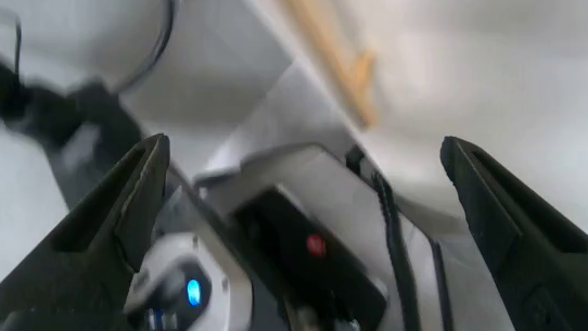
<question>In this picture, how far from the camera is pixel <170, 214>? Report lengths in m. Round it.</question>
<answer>0.53 metres</answer>
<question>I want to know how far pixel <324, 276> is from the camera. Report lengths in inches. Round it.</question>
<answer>27 inches</answer>
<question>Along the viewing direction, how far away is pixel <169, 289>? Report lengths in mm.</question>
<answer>503 millimetres</answer>
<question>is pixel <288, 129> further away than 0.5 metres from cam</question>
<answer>Yes</answer>
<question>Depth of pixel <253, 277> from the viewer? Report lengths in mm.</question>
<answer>540 millimetres</answer>
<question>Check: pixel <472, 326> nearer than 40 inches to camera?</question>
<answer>Yes</answer>
